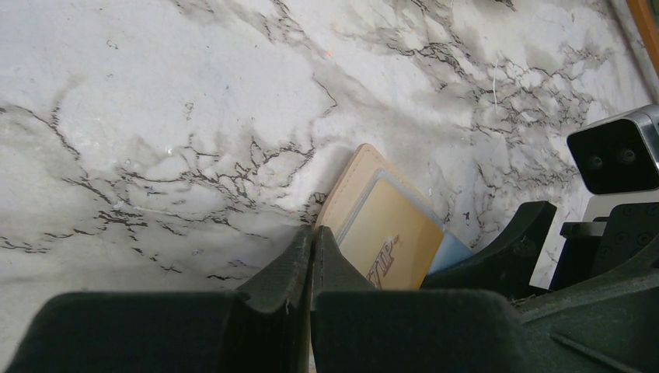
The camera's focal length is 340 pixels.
Which is farther away in this picture, the tabletop at pixel (194, 93) or the holder at pixel (353, 183)?
=> The holder
Is the surface at (234, 228) less than 20 cm out from the lens? Yes or no?
=> Yes
Which would the camera see as farther away: the surface at (160, 145) or the surface at (507, 63)?
=> The surface at (507, 63)
Estimate how far from the lens the surface at (360, 101) is. (Unit: centimeters)
=> ~17.4 cm
Guess how far the surface at (81, 19) is from the lens. (Unit: centimeters)
=> ~11.1 cm
